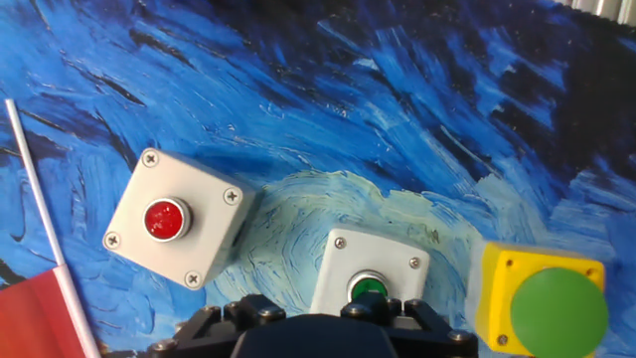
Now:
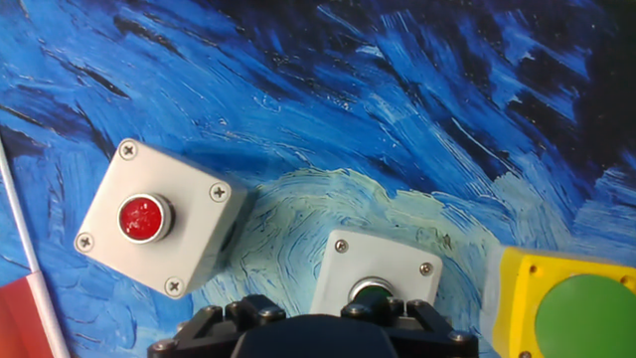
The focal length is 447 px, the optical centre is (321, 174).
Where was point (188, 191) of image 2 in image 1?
[204, 195]
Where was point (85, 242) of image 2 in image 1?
[113, 240]
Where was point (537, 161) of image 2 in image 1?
[517, 164]
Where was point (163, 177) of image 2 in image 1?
[182, 183]
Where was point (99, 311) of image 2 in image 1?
[120, 300]
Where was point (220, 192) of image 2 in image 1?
[232, 196]
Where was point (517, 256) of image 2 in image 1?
[496, 250]
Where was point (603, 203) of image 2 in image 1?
[577, 202]
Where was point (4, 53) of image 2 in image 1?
[26, 62]
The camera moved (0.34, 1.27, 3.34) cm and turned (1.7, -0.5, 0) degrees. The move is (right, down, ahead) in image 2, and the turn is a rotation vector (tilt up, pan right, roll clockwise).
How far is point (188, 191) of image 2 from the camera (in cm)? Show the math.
Match in image 1: (204, 195)
Lens distortion: small
Without the rotation = (204, 195) rotated by (-1.7, 0.5, 0) degrees = (208, 208)
Shift in x = 208 - 188 = 20 px
Pixels from centre = 208 - 321 = -113 px
Depth = (focal length · move right - pixels from centre · move ahead) / shift = (447 · 0.34 - (-113) · 3.34) / 20 = (151.98 - (-377.42)) / 20 = 529.4 / 20 = 26.5 cm
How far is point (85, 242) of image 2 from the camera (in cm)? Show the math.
Match in image 1: (113, 240)
Lens distortion: small
Without the rotation = (113, 240) rotated by (-1.7, 0.5, 0) degrees = (117, 253)
Shift in x = 117 - 85 = 32 px
Pixels from centre = 117 - 321 = -204 px
Depth = (focal length · move right - pixels from centre · move ahead) / shift = (447 · 0.34 - (-204) · 3.34) / 32 = (151.98 - (-681.36)) / 32 = 833.34 / 32 = 26.0 cm
